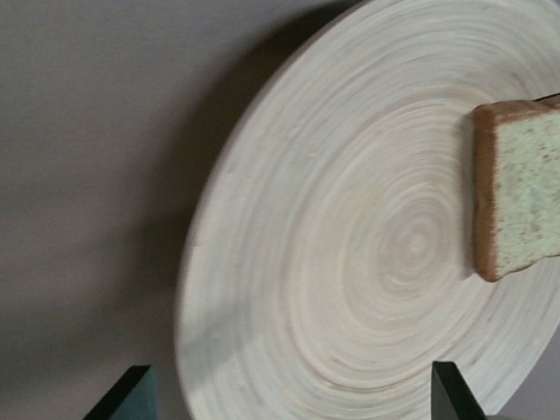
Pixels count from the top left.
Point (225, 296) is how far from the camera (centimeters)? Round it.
20 centimeters
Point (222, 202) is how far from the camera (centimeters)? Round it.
18 centimeters
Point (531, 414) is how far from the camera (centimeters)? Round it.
46 centimeters
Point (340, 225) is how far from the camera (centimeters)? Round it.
24 centimeters
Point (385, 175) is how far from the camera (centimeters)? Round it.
24 centimeters
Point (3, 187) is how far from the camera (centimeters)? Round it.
18 centimeters
